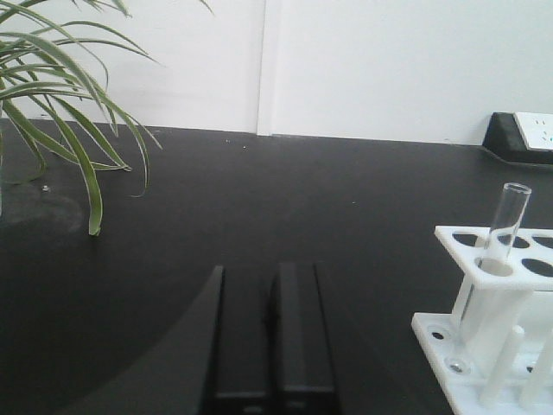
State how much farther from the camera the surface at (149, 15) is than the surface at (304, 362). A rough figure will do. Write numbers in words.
sixty-three centimetres
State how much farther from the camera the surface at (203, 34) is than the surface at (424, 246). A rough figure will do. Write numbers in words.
twenty-five centimetres
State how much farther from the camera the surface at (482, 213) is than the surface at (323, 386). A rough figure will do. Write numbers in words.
fifty centimetres
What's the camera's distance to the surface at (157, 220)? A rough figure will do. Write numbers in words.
forty-eight centimetres
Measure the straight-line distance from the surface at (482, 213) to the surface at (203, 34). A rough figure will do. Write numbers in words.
fifty-two centimetres
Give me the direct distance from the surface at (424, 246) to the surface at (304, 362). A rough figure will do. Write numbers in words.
forty-four centimetres
